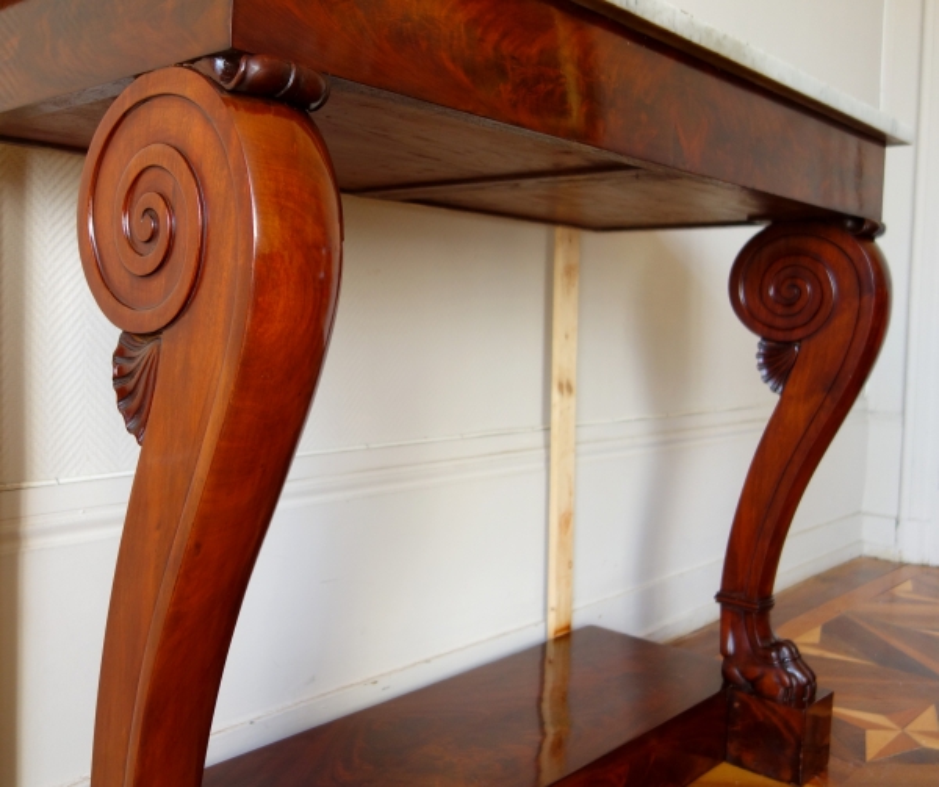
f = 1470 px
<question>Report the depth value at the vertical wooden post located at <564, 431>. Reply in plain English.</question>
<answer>7.4 feet.</answer>
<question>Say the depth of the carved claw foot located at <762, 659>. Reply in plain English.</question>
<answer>That's 6.6 feet.</answer>
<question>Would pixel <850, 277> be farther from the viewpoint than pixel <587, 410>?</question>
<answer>no</answer>
